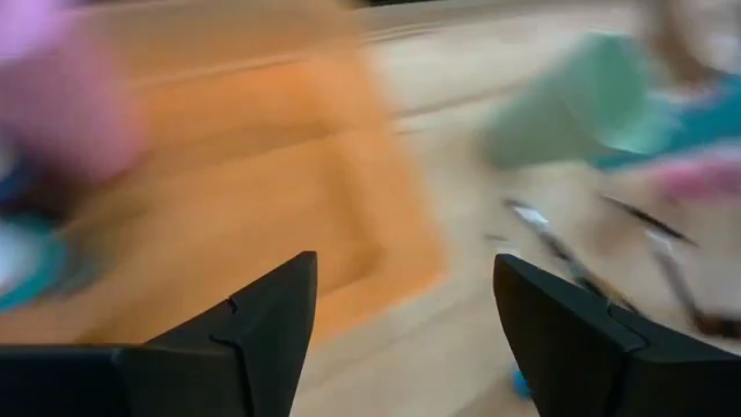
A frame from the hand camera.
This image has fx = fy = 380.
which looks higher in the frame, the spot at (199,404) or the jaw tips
The jaw tips
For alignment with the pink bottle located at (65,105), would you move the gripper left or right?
Left
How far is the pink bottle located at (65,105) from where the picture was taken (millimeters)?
~137 mm
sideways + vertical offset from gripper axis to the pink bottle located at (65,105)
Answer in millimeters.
124 mm to the left, 45 mm up
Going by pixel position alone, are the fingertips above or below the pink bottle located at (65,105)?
Below
